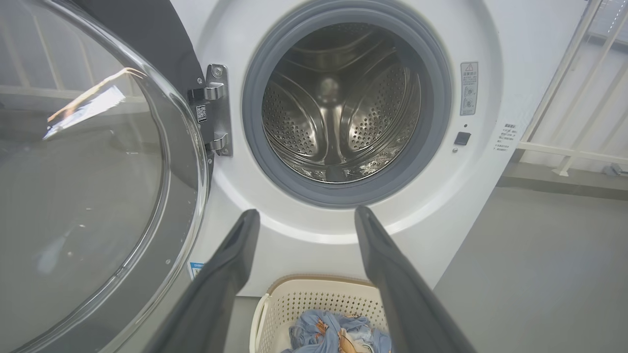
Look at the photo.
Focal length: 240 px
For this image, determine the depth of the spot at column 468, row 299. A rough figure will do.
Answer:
64 centimeters
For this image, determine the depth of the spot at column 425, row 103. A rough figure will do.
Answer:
39 centimeters
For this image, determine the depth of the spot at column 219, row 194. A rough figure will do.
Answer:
42 centimeters
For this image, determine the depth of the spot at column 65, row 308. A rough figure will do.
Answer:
22 centimeters
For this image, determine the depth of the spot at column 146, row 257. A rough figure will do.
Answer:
28 centimeters
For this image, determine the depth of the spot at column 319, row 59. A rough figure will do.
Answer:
63 centimeters
